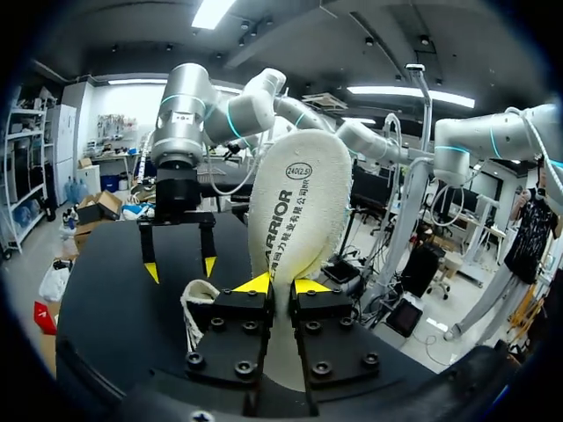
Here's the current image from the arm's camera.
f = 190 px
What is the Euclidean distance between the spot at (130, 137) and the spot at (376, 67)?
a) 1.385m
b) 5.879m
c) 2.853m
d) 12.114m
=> b
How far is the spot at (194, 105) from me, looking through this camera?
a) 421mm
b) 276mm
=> b
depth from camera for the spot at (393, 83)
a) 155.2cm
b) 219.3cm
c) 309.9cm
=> c
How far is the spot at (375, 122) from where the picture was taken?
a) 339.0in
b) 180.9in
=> b
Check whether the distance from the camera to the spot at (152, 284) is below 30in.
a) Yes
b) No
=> a
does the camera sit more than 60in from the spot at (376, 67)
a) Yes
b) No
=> a
